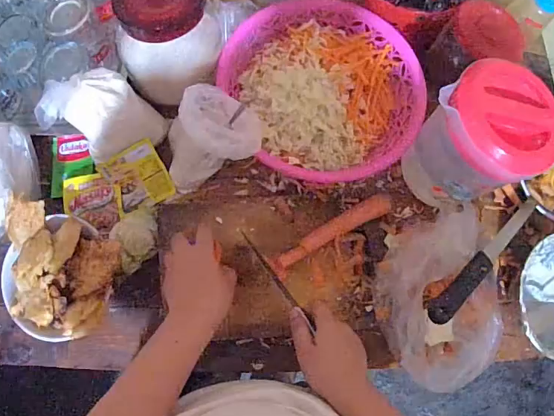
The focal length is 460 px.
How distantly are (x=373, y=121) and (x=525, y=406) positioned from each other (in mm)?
1230

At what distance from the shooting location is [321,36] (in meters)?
0.605

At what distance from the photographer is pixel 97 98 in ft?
1.605

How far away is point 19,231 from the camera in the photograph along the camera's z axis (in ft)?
1.674

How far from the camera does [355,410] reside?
1.377 ft

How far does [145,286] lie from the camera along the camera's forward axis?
568mm

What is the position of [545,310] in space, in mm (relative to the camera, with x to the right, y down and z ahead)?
(423, 148, 616)

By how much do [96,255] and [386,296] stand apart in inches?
14.11

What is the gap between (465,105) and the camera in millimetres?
411

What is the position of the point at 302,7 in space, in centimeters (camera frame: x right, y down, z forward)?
(3.4, -28.0, 59.4)

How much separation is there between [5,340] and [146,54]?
424 mm

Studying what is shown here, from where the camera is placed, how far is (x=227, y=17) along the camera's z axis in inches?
21.75

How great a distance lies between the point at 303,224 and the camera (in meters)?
0.580

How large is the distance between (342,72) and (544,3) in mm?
320

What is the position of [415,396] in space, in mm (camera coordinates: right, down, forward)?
(414, 554, 1236)

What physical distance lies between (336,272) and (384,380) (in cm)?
81.2

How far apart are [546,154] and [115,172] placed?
1.684 feet

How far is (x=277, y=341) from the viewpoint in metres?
0.557
